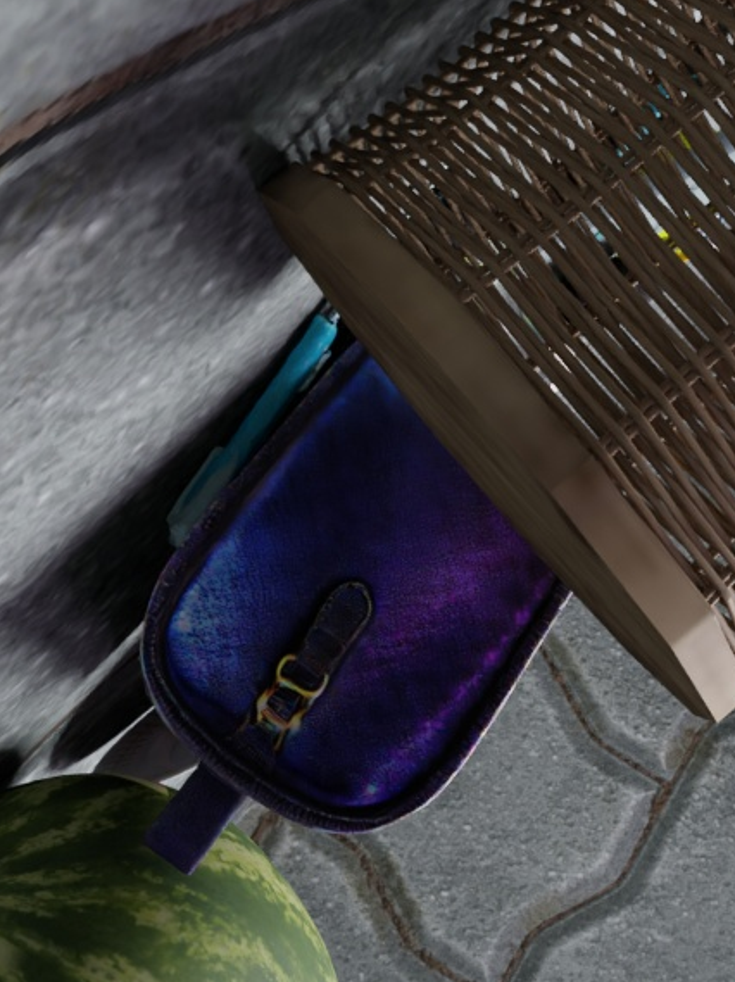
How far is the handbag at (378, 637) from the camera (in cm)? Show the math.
Endpoints: (467, 472), (149, 847)
True size ≈ 20.0 cm
Apparent size = √((467 − 149)² + (847 − 472)²) = 492 px
Focal length ≈ 1580 px
Distance = focal length × true size ÷ apparent size = 1580 × 20.0 ÷ 492 = 64.2 cm
